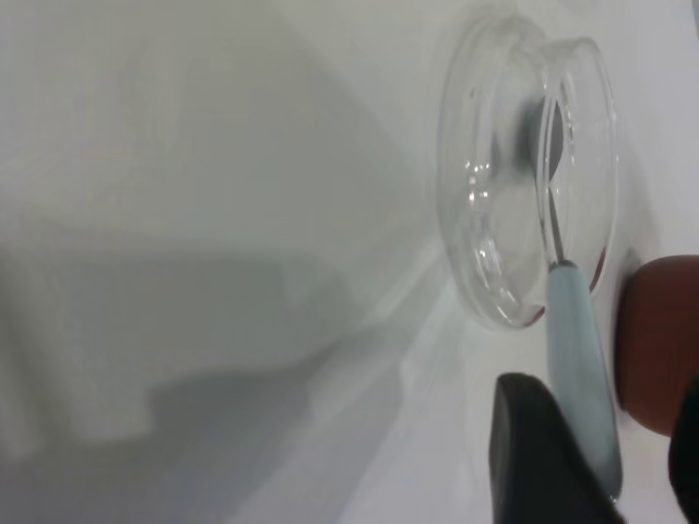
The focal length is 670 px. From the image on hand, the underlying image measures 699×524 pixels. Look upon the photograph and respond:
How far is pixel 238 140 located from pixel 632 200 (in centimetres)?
31.2

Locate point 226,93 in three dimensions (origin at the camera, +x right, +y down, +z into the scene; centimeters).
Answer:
(-2.1, -2.9, 11.0)

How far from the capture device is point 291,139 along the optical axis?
124 millimetres

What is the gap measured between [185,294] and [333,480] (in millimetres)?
60

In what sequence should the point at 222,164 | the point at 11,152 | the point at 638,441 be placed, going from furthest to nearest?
1. the point at 638,441
2. the point at 222,164
3. the point at 11,152

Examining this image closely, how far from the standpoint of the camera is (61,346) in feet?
0.289

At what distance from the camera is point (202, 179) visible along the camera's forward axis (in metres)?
0.107

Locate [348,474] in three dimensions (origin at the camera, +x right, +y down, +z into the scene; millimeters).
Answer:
(-2, 45, 147)

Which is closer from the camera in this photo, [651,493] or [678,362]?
[678,362]

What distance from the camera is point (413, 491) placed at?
17.2cm

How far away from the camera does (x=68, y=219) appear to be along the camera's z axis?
8.8 cm

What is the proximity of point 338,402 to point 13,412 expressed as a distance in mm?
71

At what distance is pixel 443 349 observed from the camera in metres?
0.183

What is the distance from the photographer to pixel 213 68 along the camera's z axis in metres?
0.107

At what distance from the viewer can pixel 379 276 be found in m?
0.153

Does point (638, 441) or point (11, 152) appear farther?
point (638, 441)

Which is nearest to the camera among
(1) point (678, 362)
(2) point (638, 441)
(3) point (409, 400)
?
(3) point (409, 400)

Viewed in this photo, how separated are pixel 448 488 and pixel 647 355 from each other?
0.574 feet

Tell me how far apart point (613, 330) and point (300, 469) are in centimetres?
24.3

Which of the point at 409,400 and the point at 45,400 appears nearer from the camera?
the point at 45,400

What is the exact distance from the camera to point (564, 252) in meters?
0.264

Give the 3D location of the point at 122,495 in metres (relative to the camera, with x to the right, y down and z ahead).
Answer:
(-0.034, 0.033, 0.097)

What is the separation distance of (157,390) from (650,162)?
1.251 feet
